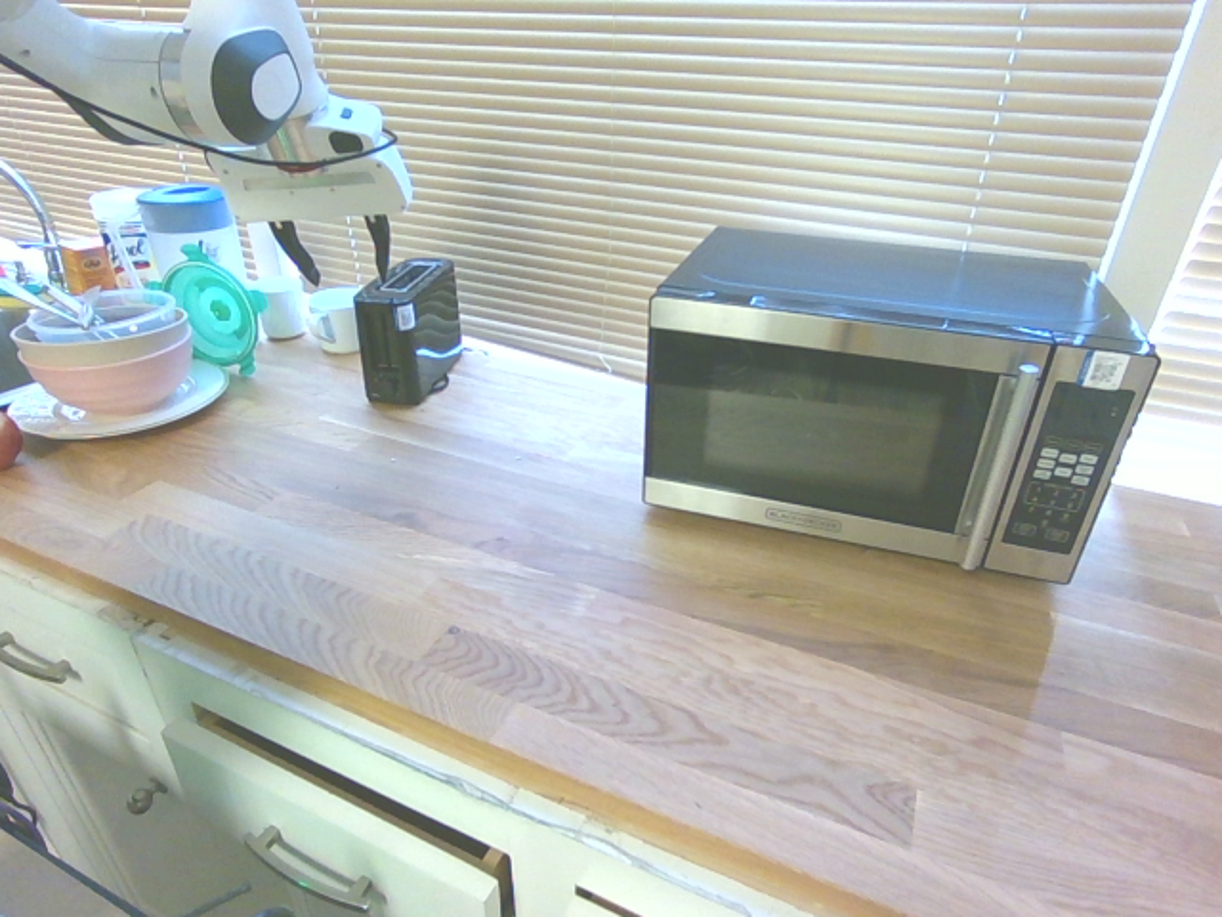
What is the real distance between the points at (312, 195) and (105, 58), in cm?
22.2
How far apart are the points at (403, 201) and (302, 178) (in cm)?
10.6
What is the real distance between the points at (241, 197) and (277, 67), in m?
0.207
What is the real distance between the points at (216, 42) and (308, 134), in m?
0.134
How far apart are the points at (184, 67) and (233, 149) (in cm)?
18.0
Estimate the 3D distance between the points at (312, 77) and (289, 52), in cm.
6.2
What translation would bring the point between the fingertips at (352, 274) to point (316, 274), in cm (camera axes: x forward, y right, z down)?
-1.4, -3.9, 0.3
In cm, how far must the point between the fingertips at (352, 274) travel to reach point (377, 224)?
9.2
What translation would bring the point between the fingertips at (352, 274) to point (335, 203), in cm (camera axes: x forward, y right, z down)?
-9.7, 1.4, -5.4
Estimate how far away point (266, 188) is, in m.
0.810
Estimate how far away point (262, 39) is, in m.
0.639
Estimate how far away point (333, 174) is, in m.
0.804
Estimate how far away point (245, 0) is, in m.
0.639
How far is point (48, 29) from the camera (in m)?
0.573
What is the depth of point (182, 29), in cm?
62.0
